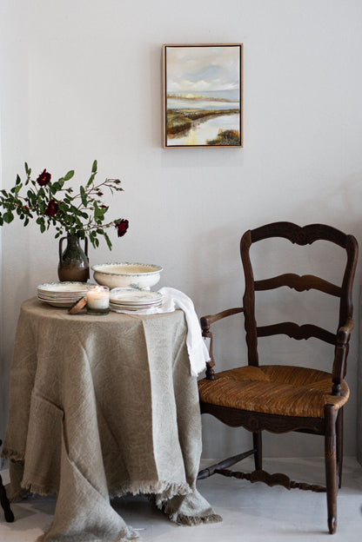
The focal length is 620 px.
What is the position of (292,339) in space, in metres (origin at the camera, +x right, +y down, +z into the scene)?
(0.51, 0.31, 2.84)

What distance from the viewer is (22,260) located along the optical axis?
279 cm

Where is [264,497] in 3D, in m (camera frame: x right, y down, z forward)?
(0.34, 0.91, 2.49)

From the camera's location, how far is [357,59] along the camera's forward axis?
8.93 feet

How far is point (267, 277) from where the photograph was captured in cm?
283

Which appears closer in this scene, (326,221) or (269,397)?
(269,397)

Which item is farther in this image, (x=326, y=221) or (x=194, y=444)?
(x=326, y=221)

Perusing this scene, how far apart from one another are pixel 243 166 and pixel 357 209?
554 millimetres

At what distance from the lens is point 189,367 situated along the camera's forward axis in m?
2.24

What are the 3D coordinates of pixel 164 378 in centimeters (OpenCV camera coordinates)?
(-6, 37, 215)

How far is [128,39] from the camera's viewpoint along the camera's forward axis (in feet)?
8.87

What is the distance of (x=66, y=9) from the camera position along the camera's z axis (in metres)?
2.68

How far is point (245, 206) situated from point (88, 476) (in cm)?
136

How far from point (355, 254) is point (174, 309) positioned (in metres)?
0.77

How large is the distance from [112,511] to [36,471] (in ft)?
0.99

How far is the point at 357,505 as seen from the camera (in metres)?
2.41

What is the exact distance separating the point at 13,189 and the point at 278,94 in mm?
1236

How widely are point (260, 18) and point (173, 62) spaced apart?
43 centimetres

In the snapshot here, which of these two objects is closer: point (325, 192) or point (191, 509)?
point (191, 509)

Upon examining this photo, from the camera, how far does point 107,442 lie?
7.06 feet

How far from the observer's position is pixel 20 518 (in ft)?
7.54
